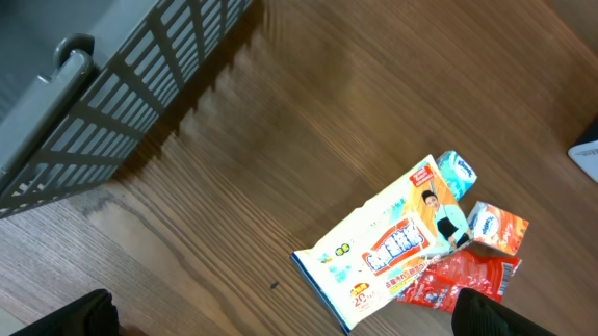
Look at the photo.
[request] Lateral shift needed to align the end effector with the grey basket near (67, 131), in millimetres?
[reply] 135 mm left.
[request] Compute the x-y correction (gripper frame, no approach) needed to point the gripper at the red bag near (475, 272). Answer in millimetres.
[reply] 248 mm right / 220 mm down.
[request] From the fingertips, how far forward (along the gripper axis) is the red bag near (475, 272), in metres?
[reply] Approximately 0.276 m.
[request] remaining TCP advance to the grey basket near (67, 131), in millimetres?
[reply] Approximately 130 mm.
